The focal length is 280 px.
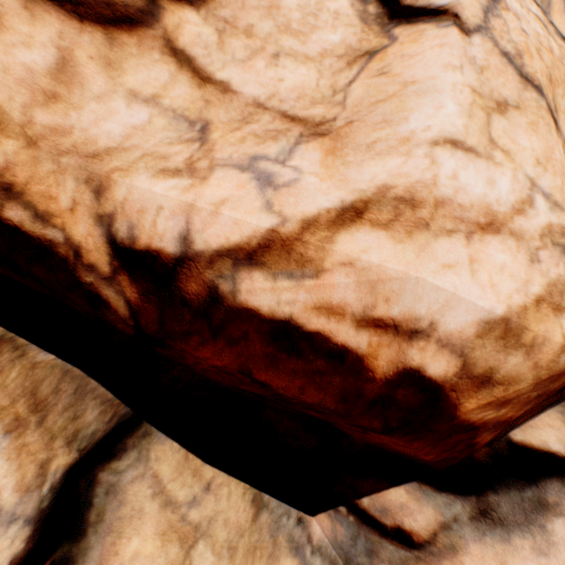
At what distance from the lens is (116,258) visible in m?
2.68

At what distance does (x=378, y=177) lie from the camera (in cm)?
270

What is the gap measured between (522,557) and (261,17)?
6612mm

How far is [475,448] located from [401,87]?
4.11m

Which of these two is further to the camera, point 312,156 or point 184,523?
point 184,523

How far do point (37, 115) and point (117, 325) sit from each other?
84.2 inches

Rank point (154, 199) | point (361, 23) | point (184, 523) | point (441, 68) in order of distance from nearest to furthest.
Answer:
point (154, 199) < point (441, 68) < point (184, 523) < point (361, 23)

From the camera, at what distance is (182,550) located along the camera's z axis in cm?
335

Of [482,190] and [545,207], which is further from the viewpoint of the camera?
[545,207]

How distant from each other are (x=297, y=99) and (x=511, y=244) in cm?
281

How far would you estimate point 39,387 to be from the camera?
11.4 feet

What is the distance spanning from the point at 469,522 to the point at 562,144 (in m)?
4.72

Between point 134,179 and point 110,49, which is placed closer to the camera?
point 134,179

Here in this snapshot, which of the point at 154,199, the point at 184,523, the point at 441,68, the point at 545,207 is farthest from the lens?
the point at 184,523

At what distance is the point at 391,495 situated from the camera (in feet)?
11.6

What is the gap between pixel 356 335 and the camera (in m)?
2.37

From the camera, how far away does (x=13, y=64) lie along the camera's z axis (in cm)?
252

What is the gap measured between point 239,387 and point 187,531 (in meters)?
1.80

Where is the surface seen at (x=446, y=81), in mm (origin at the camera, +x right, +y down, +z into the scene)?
(1764, -2163, 3043)

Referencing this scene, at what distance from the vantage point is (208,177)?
260cm

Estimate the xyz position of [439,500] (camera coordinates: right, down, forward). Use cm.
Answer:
(179, 249, 322)

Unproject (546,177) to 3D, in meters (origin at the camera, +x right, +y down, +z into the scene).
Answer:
(2.84, -1.13, 3.03)

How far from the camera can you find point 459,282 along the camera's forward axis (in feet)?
7.26
